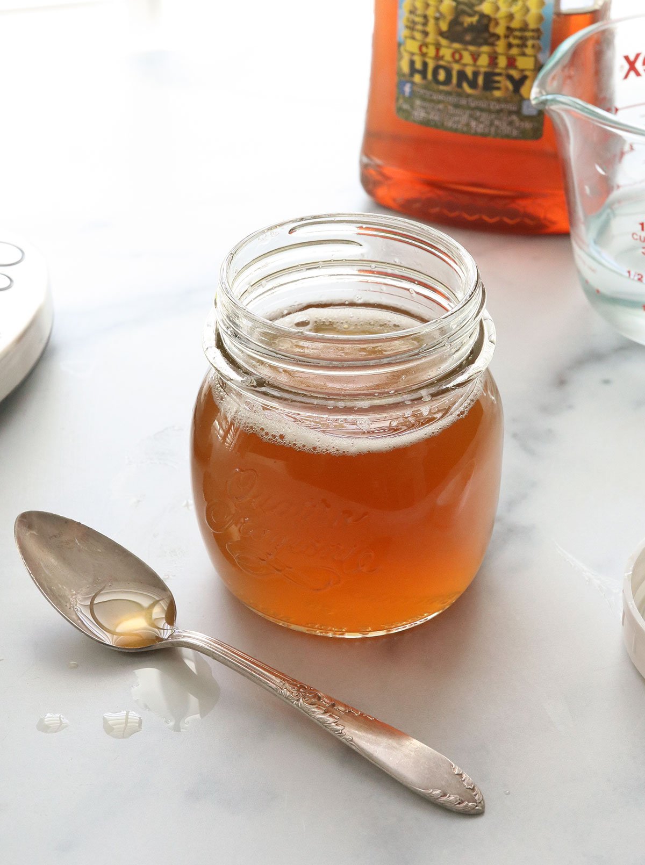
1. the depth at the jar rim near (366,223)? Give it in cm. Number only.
39.4
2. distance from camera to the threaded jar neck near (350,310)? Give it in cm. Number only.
40.2
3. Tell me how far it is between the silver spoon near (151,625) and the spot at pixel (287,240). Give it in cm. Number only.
10.6
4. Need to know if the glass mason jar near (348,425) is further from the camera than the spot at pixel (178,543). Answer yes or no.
no
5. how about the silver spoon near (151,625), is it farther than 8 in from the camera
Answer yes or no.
yes
